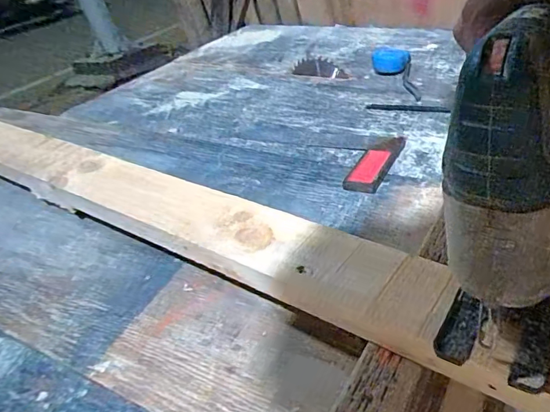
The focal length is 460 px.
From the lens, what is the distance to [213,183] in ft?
2.07

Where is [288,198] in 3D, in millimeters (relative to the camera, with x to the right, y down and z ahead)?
(22, -11, 573)

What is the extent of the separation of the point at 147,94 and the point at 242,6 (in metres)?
1.26

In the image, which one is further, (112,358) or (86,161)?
(86,161)

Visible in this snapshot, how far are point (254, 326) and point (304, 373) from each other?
7.0 centimetres

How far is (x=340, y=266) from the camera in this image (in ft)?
1.23

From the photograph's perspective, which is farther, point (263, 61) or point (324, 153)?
point (263, 61)

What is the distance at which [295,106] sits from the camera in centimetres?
78.5

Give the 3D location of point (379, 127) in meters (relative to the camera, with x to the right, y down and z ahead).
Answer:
(0.159, -0.119, 0.668)

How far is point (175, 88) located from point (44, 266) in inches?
19.67

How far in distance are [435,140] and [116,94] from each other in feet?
2.20

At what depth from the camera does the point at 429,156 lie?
57.9 centimetres

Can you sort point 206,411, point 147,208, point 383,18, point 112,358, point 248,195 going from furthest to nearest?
point 383,18 > point 248,195 > point 147,208 > point 112,358 > point 206,411

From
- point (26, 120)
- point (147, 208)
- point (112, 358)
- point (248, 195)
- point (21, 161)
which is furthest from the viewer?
point (26, 120)

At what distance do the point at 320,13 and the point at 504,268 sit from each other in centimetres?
189.0

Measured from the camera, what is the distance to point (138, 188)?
554 mm

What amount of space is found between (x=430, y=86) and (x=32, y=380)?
656 millimetres

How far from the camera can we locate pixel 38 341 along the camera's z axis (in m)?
0.48

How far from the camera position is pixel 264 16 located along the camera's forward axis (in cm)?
200.2

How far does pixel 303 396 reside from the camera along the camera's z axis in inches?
14.25

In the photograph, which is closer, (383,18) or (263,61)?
(263,61)

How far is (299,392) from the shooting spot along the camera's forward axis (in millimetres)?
366

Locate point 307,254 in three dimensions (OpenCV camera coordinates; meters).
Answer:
(0.031, 0.039, 0.393)
